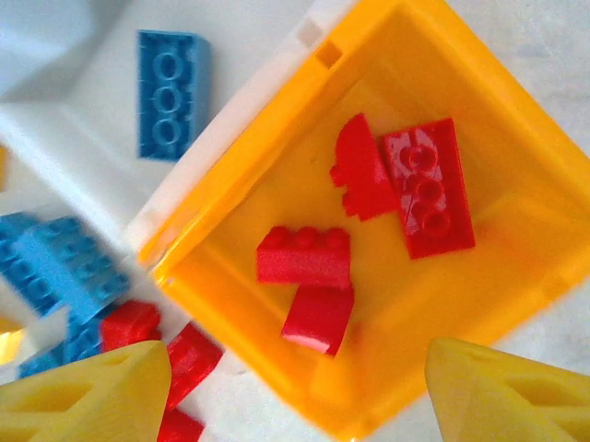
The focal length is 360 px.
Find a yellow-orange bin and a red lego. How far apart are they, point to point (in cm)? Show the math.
Yellow-orange bin: at (402, 63), depth ≈ 15.8 cm
Red lego: at (420, 154), depth ≈ 17.2 cm
Difference in the image plane ≈ 3.9 cm
Depth difference = 17.2 - 15.8 = 1.4 cm
Total distance = sqrt(difference in the image plane^2 + depth difference^2) = sqrt(3.9^2 + 1.4^2) = 4.1 cm
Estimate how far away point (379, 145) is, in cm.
18.7
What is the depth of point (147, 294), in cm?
24.3
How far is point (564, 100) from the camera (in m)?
0.178
